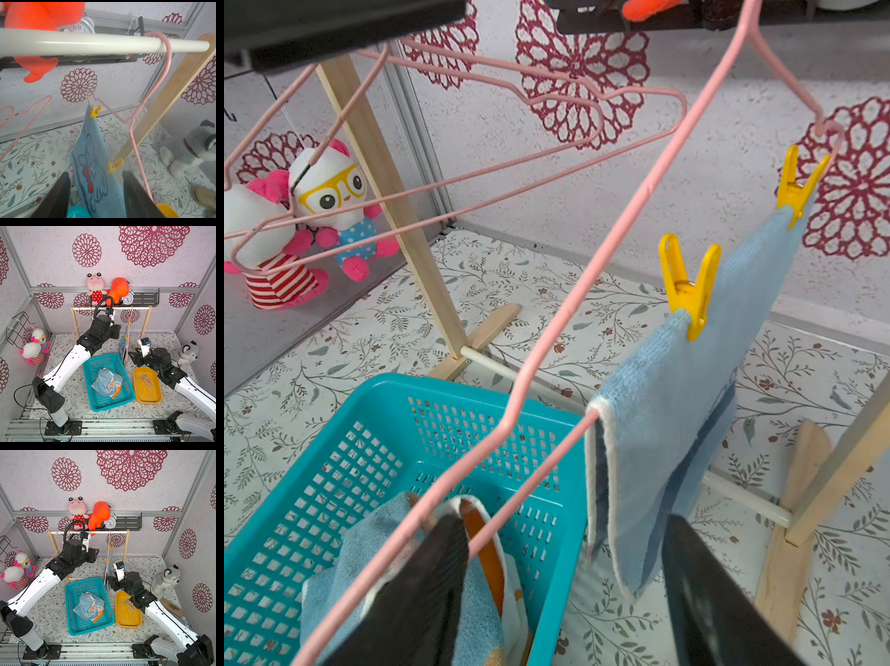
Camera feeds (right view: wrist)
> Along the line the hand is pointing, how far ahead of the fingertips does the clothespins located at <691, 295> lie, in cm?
11.9 cm.
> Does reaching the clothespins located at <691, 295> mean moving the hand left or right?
Right.
